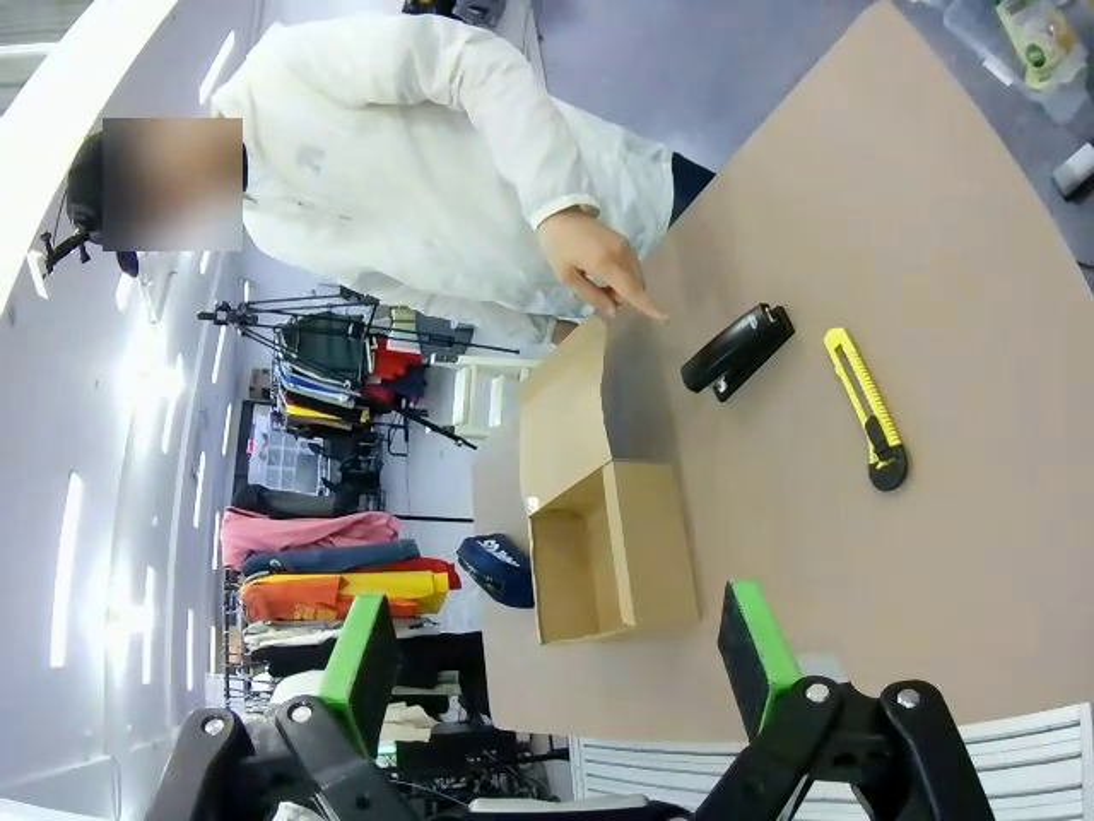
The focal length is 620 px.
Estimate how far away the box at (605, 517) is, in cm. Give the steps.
Real span ≈ 40.9 cm
Edge pixels: (582, 325), (619, 632)
Apparent span = √((619 − 582)² + (632 − 325)²) = 309 px
Distance = focal length × real span ÷ apparent span = 620 × 40.9 ÷ 309 = 82.1 cm
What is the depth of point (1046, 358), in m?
0.315
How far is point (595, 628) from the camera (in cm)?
83.3
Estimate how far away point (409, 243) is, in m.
0.834
